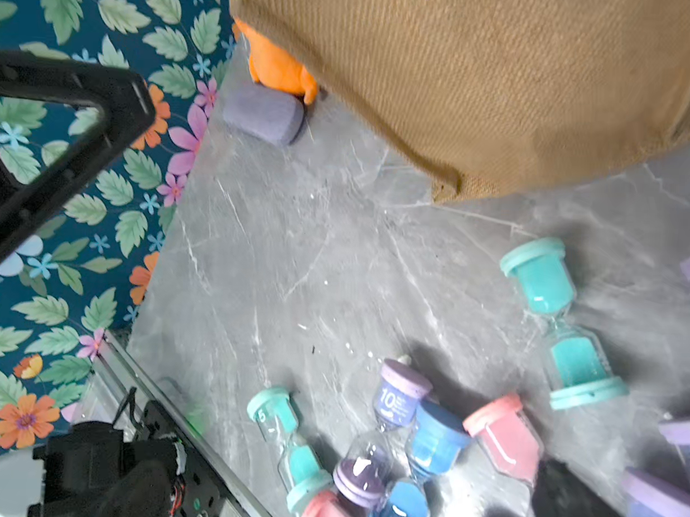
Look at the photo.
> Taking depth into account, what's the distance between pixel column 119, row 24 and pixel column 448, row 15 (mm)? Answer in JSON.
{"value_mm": 602}
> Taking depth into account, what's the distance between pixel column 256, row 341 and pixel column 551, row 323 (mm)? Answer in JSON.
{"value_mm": 309}
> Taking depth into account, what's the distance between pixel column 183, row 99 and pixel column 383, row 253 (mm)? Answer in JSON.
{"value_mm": 509}
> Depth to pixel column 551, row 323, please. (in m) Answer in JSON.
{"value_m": 0.274}
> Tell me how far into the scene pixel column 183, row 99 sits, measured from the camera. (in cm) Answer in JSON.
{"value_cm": 66.5}
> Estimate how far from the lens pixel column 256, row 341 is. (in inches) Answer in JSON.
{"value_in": 17.4}
